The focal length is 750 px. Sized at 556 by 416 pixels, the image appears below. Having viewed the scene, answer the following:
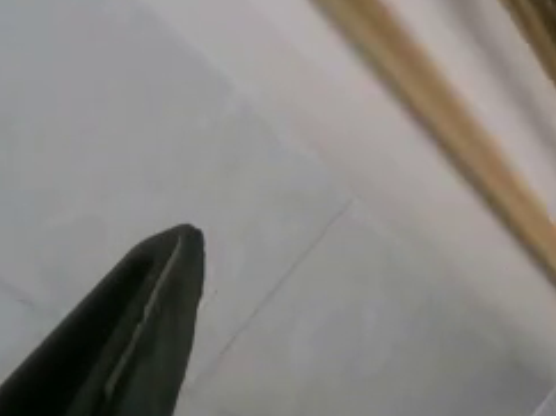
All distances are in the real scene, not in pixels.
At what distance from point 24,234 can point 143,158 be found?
0.297 ft

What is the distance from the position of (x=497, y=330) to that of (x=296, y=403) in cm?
21.8

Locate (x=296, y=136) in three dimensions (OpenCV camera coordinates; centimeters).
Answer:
(1.6, -5.4, 58.9)

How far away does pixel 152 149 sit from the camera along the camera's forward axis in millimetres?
553

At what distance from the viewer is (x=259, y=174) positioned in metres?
0.589

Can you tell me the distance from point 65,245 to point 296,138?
0.180 m

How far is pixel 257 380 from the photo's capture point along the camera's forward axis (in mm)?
642

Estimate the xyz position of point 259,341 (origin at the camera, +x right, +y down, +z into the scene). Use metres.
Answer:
(-0.014, 0.111, 0.631)

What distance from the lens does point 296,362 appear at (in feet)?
2.139

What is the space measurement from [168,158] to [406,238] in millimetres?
213

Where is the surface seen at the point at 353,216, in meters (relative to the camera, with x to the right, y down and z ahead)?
(0.063, 0.007, 0.630)

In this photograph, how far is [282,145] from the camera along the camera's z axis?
58.9 centimetres

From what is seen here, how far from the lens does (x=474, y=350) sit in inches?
28.70

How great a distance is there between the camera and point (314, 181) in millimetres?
608

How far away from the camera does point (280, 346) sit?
641 mm

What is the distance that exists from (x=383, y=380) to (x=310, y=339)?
96mm

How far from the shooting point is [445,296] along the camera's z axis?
694mm
